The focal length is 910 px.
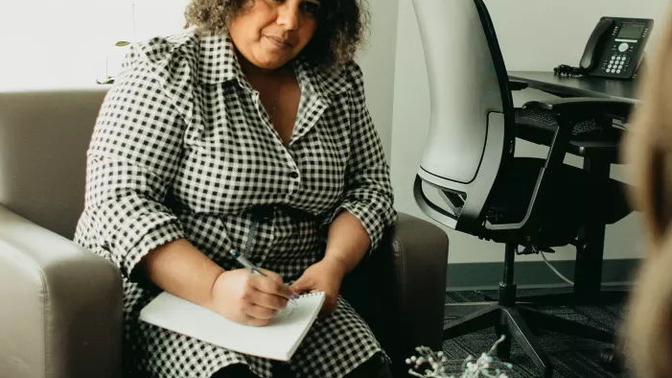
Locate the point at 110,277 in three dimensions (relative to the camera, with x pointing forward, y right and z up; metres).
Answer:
(1.44, -0.36, -0.14)

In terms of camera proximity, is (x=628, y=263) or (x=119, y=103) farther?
(x=628, y=263)

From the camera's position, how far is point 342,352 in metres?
1.64

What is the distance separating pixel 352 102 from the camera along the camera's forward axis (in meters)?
1.91

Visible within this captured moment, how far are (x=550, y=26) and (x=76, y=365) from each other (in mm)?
2395

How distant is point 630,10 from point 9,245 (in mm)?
2648

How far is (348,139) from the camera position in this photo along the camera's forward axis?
1.88 meters

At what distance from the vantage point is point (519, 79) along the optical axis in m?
2.87

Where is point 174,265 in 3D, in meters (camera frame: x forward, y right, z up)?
(1.57, -0.28, -0.13)

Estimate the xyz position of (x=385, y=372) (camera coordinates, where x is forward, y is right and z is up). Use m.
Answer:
(1.67, 0.09, -0.33)

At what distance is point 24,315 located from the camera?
144cm

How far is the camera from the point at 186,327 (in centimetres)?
150

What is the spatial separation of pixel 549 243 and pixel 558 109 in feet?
1.24

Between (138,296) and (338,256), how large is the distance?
0.37m

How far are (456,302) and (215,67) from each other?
1.81 meters

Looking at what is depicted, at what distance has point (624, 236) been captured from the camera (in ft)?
11.9

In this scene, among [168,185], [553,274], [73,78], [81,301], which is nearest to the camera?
[81,301]

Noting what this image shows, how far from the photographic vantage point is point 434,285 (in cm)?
180

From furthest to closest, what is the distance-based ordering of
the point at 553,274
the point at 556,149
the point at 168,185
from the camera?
the point at 553,274, the point at 556,149, the point at 168,185

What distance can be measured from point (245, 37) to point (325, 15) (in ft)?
0.72

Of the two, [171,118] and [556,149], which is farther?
[556,149]

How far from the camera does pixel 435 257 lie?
5.93 feet
